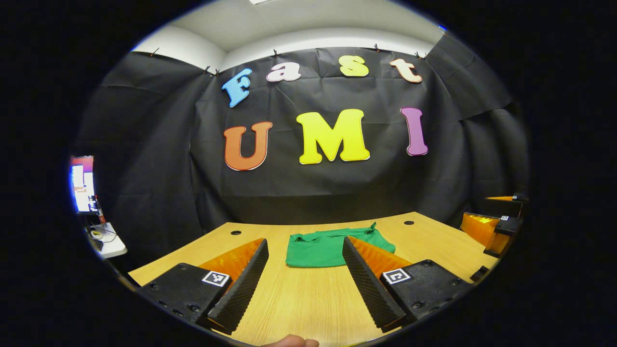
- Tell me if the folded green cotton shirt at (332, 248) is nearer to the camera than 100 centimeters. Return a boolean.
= True
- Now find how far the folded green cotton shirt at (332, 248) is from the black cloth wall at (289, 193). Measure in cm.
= 37.1
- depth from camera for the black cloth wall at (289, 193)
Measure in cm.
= 73.2
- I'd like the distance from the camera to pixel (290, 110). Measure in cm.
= 75.8
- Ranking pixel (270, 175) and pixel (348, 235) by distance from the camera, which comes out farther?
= pixel (270, 175)
